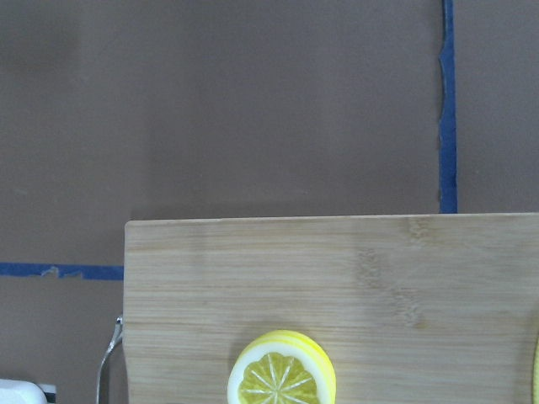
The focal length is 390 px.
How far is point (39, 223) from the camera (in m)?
0.292
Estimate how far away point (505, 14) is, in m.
0.244
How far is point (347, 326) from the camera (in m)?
0.231
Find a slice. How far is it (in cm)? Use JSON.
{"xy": [283, 368], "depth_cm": 21.9}
